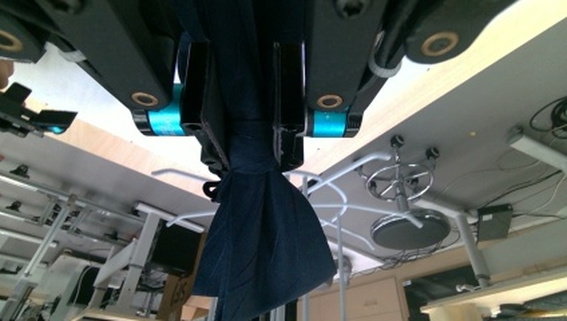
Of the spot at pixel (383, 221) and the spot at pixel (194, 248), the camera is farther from the spot at pixel (194, 248).
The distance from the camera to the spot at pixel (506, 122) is 1.26 m.
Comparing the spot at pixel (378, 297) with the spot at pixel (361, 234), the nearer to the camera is the spot at pixel (361, 234).
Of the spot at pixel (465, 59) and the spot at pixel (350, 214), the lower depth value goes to the spot at pixel (465, 59).
